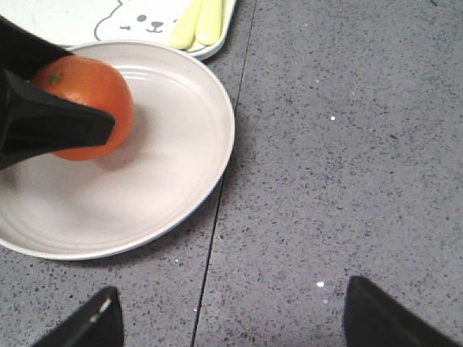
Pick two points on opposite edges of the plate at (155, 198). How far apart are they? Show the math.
Actual span: about 18.9 cm
Edges: (27, 254), (196, 61)
Span in the image = sqrt((196 - 27)^2 + (254 - 61)^2) = 257 px
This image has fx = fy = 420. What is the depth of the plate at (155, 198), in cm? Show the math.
Distance = focal length * actual span / span in the image = 420 * 18.9 / 257 = 30.9 cm
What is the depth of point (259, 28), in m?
0.40
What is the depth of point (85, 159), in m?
0.29
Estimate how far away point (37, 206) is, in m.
0.30
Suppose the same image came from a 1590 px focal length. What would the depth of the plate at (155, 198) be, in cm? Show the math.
Distance = focal length * actual span / span in the image = 1590 * 18.9 / 257 = 116.9 cm
